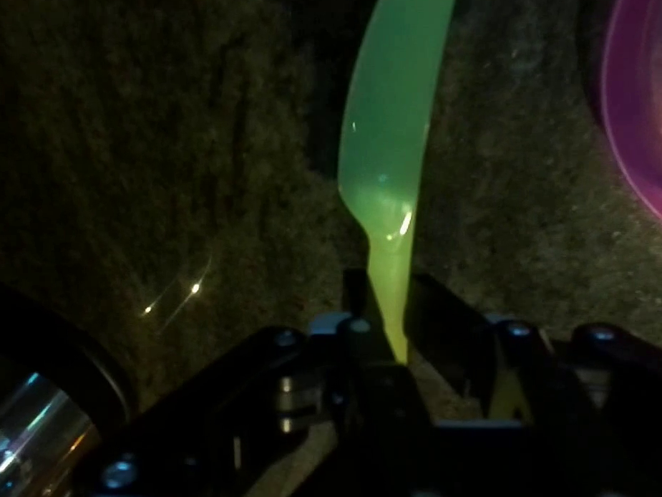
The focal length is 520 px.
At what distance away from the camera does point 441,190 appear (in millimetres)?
269

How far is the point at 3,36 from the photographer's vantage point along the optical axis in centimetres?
29.8

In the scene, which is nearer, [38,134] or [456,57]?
[456,57]

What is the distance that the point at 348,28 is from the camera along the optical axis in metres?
0.24

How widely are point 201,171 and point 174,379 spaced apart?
0.691 ft

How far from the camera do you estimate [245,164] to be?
11.66 inches

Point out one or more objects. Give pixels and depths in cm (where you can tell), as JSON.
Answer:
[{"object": "shiny metal cylinder", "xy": [4, 447], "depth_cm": 37.7}, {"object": "plate", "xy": [623, 133], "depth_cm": 21.5}, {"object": "knife", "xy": [392, 111]}]

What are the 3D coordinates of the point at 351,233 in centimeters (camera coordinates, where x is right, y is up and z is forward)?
(1.1, 0.8, 30.0)

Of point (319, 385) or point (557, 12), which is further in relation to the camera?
point (557, 12)

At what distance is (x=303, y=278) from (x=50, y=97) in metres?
0.19

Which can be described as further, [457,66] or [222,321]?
[222,321]

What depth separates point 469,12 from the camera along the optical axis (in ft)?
0.73

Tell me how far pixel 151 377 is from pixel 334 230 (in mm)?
245

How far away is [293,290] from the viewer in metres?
0.34

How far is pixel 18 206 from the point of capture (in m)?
0.38

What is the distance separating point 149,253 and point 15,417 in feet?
0.57

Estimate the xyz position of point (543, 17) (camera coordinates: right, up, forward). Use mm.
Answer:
(84, 92, 216)

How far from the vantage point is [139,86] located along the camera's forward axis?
0.29m
